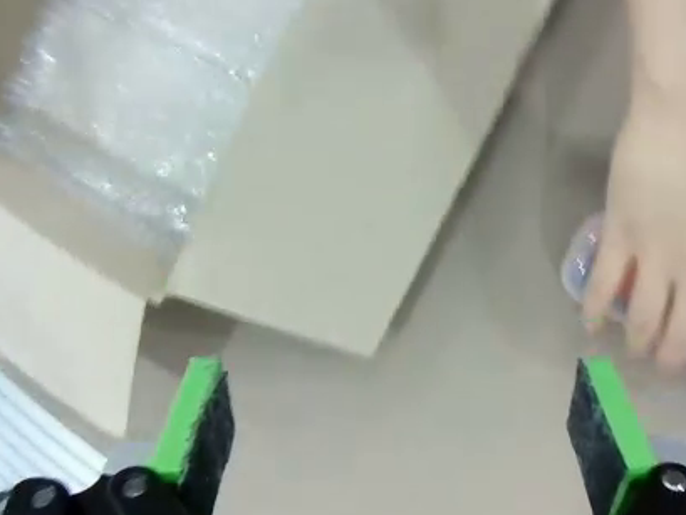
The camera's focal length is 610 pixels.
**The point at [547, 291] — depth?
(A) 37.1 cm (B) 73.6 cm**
(A)

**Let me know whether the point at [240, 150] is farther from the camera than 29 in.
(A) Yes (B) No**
(B)

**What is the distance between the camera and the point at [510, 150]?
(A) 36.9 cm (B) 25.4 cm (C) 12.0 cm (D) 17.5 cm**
(A)

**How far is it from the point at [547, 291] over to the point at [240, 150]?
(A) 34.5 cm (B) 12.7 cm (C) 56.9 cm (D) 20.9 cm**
(D)

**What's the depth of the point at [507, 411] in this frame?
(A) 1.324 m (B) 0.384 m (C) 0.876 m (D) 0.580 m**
(B)

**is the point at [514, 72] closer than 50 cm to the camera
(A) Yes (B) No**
(A)

